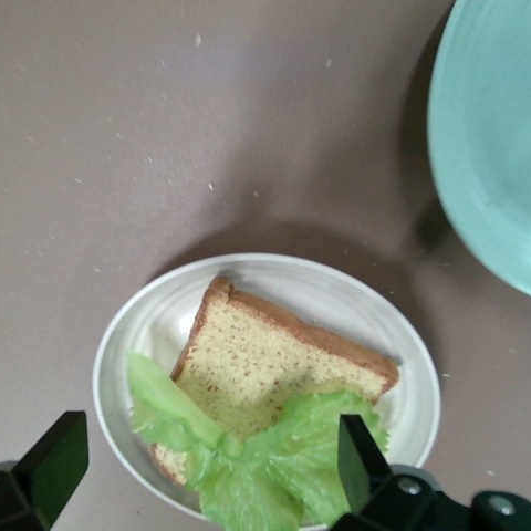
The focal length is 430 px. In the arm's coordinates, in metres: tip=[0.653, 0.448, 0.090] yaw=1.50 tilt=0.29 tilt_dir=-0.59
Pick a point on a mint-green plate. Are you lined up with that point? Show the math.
Mint-green plate: at (512, 107)
Where the gripper would land: (244, 327)
Offset right in the image: about 0.122 m
Offset up in the image: about 0.111 m
Image right, in the arm's axes = (cos(yaw), sin(yaw)) = (cos(1.50), sin(1.50)) = (0.071, 0.997)
Image up, in the arm's axes = (-sin(yaw), cos(yaw)) = (-0.997, 0.071)
Move = offset right * image right + offset up * image up = 0.122 * (0.071, 0.997) + 0.111 * (-0.997, 0.071) = (-0.102, 0.130) m
New position = tip + move = (0.653, 0.448) + (-0.102, 0.130) = (0.551, 0.578) m
Distance to move = sqrt((-0.102)^2 + 0.130^2) = 0.165 m
Lined up (within 0.02 m)? 0.165 >= 0.02, so no
